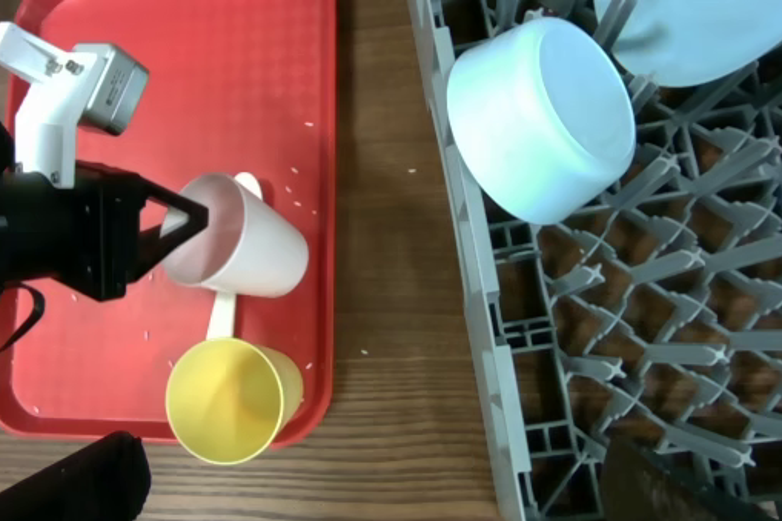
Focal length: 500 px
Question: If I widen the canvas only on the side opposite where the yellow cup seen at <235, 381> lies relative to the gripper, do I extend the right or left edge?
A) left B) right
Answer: B

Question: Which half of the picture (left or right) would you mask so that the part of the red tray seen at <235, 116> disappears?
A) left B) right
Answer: A

